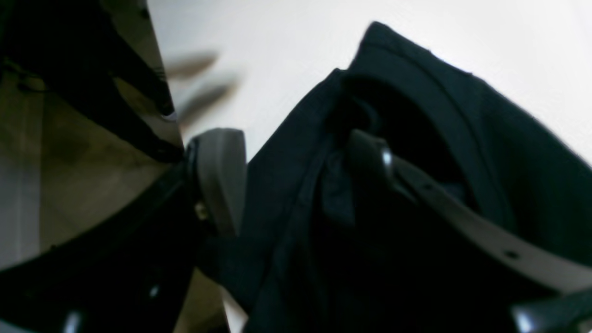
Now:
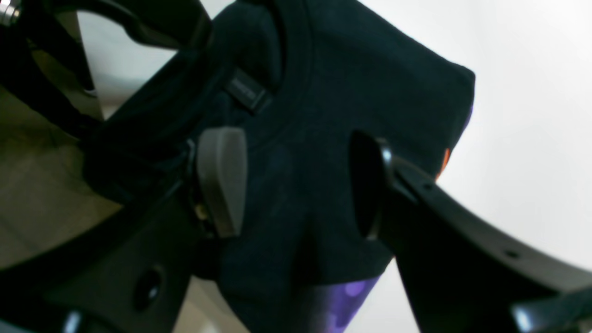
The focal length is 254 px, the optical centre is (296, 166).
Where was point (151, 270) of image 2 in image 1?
on the gripper
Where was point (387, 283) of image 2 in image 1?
out of view
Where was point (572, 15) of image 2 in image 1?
out of view
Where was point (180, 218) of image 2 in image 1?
on the gripper
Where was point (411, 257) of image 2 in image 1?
on the gripper
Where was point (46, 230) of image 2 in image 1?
hidden
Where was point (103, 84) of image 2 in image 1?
hidden
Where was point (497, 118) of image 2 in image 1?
out of view
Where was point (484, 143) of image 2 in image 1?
out of view
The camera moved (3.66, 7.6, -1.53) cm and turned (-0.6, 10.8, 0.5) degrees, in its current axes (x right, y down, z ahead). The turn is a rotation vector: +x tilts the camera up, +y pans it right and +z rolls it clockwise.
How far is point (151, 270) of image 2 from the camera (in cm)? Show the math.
Same point in image 1: it moves with the camera, so can't triangulate
Depth ≈ 6.5 cm
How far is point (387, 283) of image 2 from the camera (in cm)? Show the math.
Same point in image 1: out of view, so can't triangulate
Depth ≈ 18.1 cm
